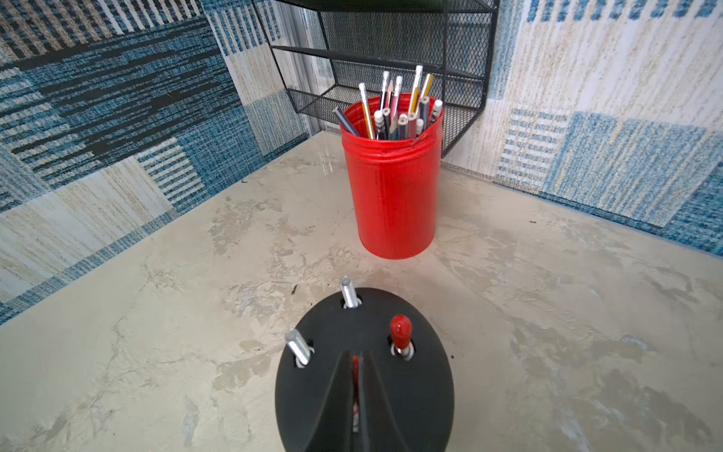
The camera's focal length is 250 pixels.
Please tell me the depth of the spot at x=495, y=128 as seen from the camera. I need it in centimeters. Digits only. 38.7
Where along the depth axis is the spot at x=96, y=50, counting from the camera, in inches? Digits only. 14.1
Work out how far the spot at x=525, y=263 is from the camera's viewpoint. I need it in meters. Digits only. 0.298
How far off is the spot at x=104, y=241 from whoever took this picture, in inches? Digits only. 17.5
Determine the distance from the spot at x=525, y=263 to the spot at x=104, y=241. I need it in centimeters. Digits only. 65.7
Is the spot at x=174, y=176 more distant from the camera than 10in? Yes.
